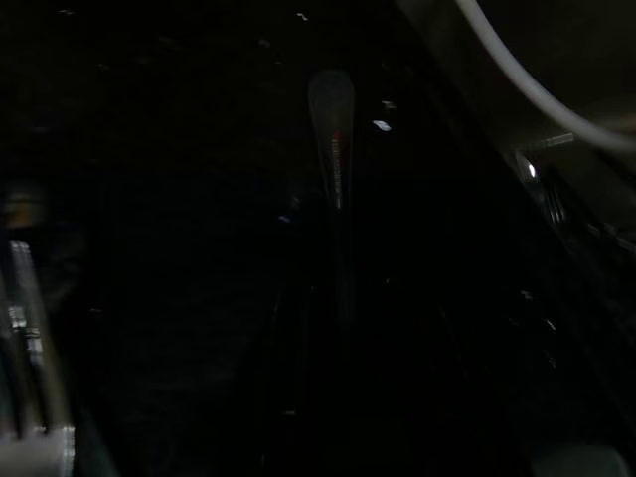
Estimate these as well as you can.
> Camera distance of point (169,331)? Answer in mm.
111mm.
> Guess how far the slim metal utensil handle at (331,129) is from the lens. Answer in mm.
That's 129mm.
> From this vantage point, how far off is point (211,294)? Answer in mm.
Somewhere near 116mm.
> Tell me how far it is between the slim metal utensil handle at (331,129) and point (211,231). Answer in mm.
My estimate is 50mm.
> how far away is point (169,331) from point (38,287)
Answer in mm.
I'd say 38mm.
> Tell me the distance from the camera to point (38,287). Answer in mm.
I'd estimate 111mm.
> Point (49,199) — depth? Answer in mm.
I'd say 120mm.
